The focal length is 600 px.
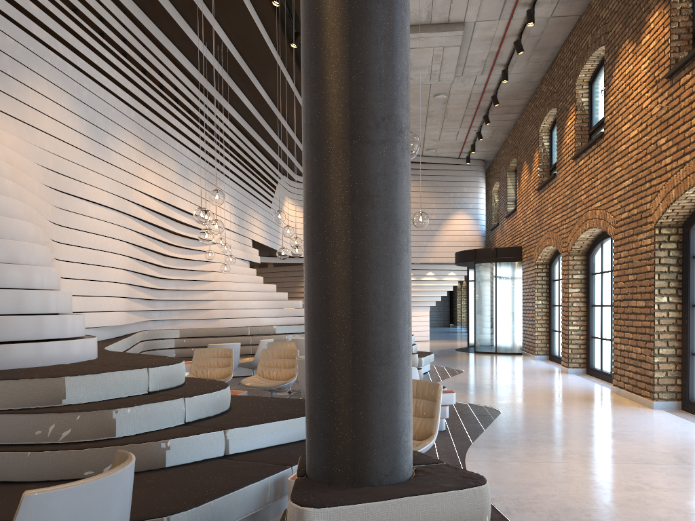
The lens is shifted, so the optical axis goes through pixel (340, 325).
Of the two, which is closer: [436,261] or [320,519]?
[320,519]

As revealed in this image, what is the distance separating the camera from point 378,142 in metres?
1.91

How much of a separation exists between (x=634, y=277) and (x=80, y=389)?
698 cm

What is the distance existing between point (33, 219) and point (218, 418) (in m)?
2.59

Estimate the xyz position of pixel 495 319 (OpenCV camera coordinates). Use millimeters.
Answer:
(4021, -139, 15566)

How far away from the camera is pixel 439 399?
157 inches

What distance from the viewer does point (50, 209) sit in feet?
19.4

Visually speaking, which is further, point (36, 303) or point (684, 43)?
point (684, 43)

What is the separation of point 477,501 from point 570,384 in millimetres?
8272

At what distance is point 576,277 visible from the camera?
11.0 metres

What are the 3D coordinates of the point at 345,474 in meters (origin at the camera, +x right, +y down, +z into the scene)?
(0.02, 0.48, 1.94)

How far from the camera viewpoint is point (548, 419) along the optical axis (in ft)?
22.0

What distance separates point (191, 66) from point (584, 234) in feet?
23.7

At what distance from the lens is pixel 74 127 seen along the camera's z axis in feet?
21.3

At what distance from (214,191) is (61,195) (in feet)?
5.37

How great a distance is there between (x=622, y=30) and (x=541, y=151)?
5165 millimetres

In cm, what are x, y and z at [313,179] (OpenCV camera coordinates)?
(-9, -48, 197)

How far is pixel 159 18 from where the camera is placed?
335 inches

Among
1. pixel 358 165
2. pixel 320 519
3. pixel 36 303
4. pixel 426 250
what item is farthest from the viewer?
pixel 426 250

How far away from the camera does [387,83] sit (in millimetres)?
1924

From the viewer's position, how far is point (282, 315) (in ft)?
42.2

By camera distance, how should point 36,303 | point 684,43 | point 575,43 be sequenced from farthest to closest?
point 575,43 > point 684,43 > point 36,303

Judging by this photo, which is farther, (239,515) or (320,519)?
(239,515)
